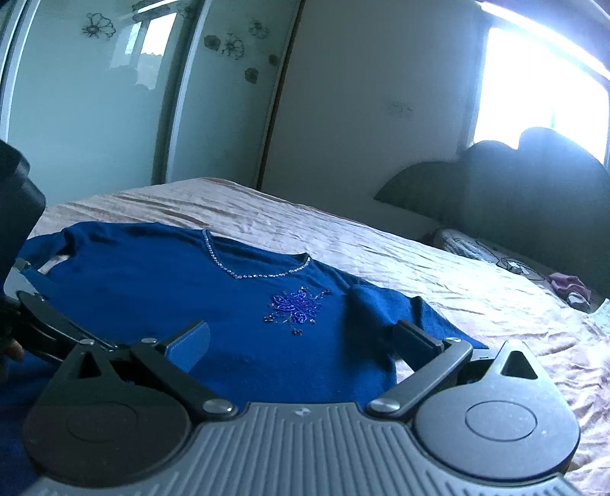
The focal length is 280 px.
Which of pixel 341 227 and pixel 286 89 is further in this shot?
pixel 286 89

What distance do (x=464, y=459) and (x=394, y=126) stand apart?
1595 millimetres

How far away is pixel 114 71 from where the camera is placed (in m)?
0.628

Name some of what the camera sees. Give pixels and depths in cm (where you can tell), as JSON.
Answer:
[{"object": "pillow", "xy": [468, 244]}, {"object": "wrinkled pink cover", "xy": [439, 275], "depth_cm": 53.2}, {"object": "sweater", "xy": [172, 289], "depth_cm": 28.5}, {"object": "dark headboard", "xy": [515, 190], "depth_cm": 116.8}, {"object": "purple cloth", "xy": [567, 284]}]

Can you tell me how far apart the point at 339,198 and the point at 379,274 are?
1173 millimetres

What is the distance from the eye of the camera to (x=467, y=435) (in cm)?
4.1

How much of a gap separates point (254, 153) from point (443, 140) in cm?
108.1

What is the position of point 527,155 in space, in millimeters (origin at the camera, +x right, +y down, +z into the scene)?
(1189, -532, 1086)

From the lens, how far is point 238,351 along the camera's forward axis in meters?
0.223

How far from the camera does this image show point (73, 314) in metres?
0.194

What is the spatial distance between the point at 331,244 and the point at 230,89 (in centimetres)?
108.1

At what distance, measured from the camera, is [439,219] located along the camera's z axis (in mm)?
1389

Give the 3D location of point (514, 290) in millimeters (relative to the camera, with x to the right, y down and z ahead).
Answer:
(509, 85, 540)

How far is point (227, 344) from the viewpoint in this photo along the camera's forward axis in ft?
0.748

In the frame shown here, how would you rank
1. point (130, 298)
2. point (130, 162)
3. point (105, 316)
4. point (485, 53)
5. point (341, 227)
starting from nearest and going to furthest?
1. point (105, 316)
2. point (130, 298)
3. point (341, 227)
4. point (130, 162)
5. point (485, 53)

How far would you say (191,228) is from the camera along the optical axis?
457 millimetres

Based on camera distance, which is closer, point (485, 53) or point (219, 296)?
point (219, 296)

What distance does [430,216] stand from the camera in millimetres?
1403
